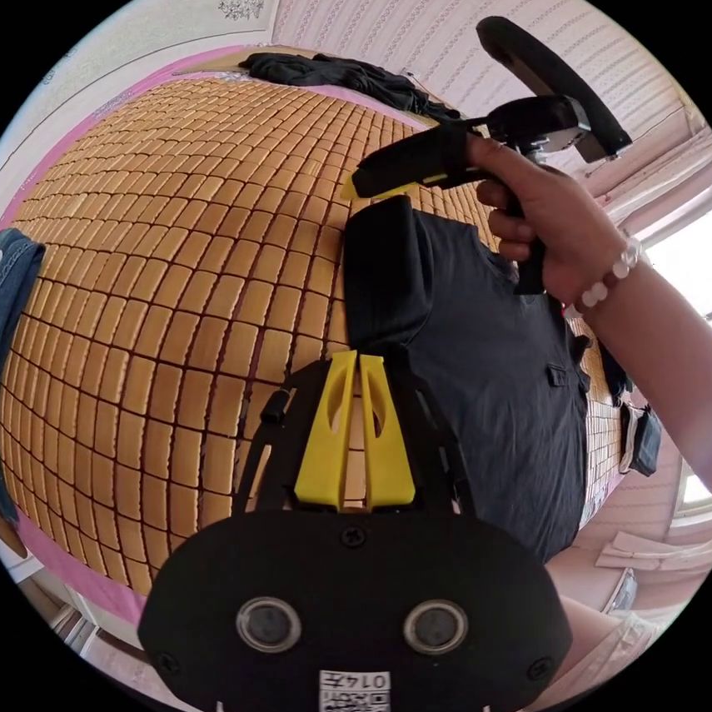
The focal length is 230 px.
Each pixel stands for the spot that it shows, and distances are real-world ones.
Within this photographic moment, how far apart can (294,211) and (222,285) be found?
6.16 inches

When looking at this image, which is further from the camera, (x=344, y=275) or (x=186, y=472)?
(x=344, y=275)

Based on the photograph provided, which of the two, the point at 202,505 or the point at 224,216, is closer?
the point at 202,505

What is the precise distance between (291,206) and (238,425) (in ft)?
1.00

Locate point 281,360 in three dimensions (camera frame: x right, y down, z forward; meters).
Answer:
(-0.079, 0.005, 0.243)

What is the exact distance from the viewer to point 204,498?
0.593 feet

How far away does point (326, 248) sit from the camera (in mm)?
303

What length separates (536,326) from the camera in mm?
478

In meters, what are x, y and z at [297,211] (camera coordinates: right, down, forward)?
(-0.087, -0.211, 0.301)

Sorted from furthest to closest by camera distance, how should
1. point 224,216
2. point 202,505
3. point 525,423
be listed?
point 525,423 > point 224,216 > point 202,505

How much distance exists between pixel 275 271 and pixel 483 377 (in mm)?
348

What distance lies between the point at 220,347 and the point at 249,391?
0.06 m

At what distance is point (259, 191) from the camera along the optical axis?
0.950 ft

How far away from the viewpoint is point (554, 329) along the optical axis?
52.5 cm

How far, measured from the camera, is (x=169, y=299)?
21.5 centimetres

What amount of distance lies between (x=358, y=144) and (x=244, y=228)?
38.2 centimetres

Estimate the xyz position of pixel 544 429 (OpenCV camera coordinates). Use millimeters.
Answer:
(406, 160, 394)

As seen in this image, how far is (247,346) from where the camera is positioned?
234 mm

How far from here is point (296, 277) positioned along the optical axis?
275mm

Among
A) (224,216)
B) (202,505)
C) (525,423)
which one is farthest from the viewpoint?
(525,423)

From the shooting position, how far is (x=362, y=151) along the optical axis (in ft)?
1.33

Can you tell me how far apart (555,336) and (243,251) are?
2.466 feet

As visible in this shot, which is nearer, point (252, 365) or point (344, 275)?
point (252, 365)
